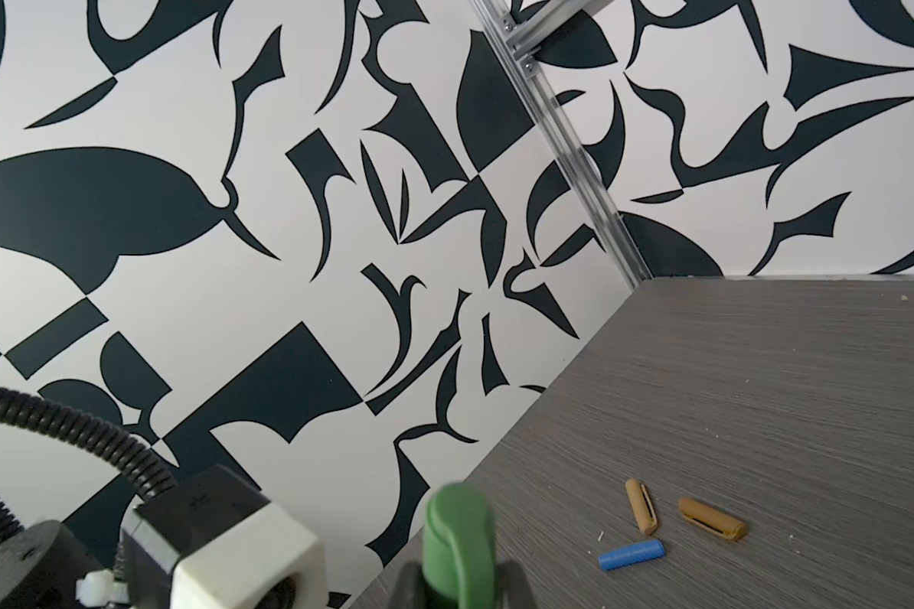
Moving the blue cap at pixel [632, 554] toward the green pen cap at pixel [456, 545]: is that a move to the left or to the right in this view?
=> left
if the tan cap at pixel [642, 506] stays where it is, does the gripper have to go left to line up with it?
=> no
Quick one: left or right to back the gripper off from the orange-brown cap at pixel [711, 518]?
=> left
Answer farther or closer: relative to the camera, which way must the green pen cap at pixel [456, 545] move to reach the blue cap at pixel [632, 554]?
=> farther
